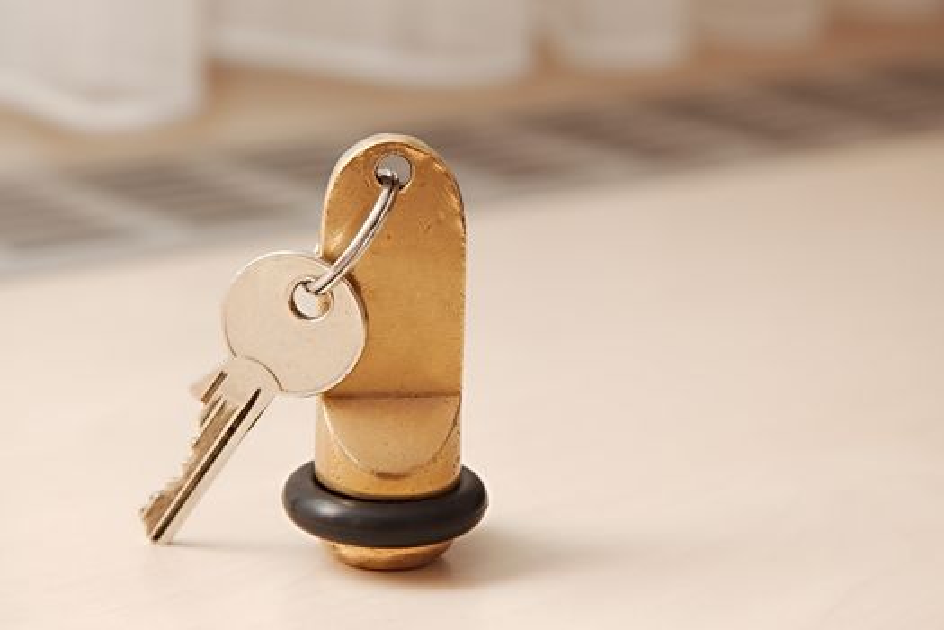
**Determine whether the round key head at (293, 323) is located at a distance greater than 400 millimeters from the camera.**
yep

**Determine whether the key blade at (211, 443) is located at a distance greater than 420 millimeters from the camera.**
yep

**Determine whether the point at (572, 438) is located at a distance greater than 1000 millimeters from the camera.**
nope

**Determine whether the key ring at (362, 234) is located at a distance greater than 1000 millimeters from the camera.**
nope

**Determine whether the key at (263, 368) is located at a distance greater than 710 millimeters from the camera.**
nope

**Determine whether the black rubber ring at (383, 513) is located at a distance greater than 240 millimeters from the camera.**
yep

